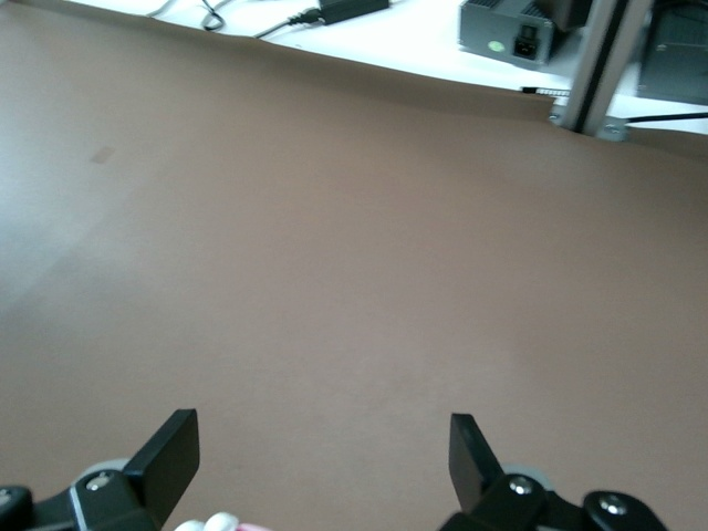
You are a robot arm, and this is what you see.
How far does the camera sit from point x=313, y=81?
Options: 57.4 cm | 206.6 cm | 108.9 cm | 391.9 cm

57.4 cm

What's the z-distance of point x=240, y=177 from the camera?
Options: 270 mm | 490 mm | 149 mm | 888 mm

490 mm

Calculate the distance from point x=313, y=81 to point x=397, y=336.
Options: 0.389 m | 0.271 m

0.389 m

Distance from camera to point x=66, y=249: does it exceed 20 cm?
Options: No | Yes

Yes

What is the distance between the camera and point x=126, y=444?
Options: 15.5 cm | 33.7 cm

33.7 cm

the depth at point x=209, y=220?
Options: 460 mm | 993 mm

460 mm

